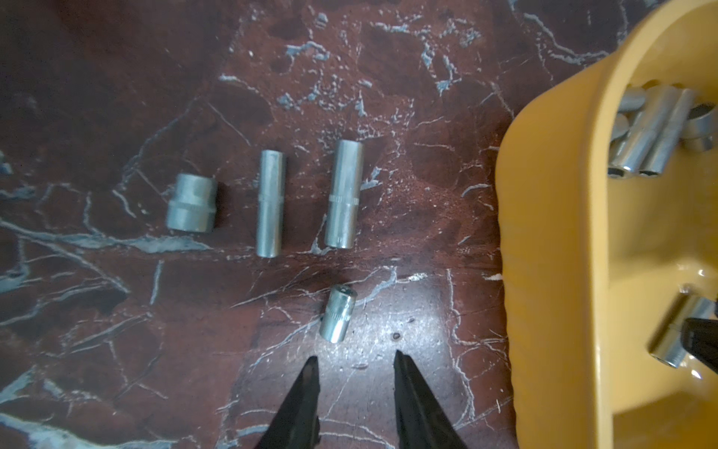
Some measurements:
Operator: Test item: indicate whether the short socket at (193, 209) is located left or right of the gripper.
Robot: Left.
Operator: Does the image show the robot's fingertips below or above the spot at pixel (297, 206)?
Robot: Below.
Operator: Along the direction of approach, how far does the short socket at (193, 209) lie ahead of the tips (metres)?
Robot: 0.037 m.
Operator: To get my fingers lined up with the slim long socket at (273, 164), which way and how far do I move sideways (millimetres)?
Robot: 39 mm to the left.
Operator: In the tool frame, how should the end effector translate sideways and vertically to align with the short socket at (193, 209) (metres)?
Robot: 0.071 m to the left / 0.044 m up.
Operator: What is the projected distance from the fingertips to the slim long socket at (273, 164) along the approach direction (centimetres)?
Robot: 5.3 cm.
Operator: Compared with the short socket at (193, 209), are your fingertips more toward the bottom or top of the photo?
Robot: Bottom.
